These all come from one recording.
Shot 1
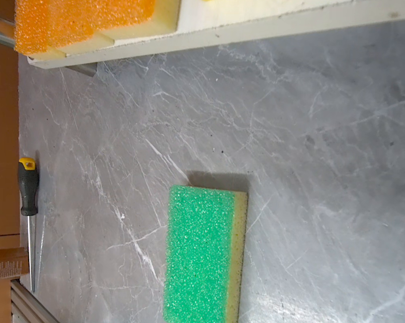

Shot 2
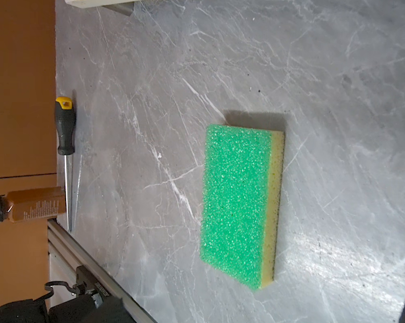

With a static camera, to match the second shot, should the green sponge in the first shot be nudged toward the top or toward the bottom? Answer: toward the top
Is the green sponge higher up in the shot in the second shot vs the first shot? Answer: yes
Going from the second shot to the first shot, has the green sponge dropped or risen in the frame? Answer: dropped
